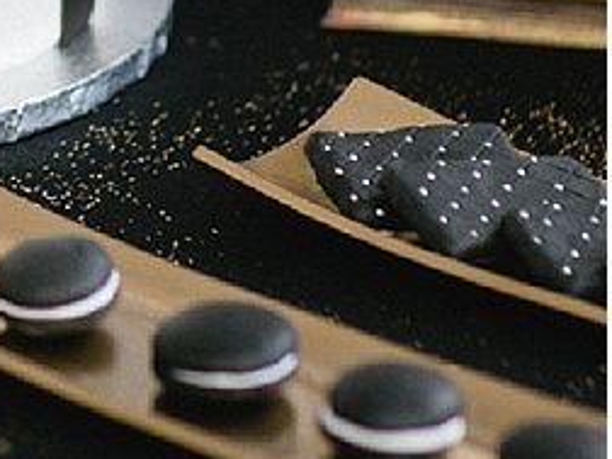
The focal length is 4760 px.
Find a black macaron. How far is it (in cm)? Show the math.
Location: (224, 353)
Opposite edges: (151, 355), (297, 350)
Apparent span = √((297 - 151)² + (355 - 350)²) = 146 px
Actual span ≈ 3.8 cm
Depth = focal length · actual span / apparent span = 4760 · 3.8 / 146 = 123.9 cm
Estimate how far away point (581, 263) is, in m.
1.29
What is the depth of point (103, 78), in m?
1.44
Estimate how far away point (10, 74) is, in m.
1.44
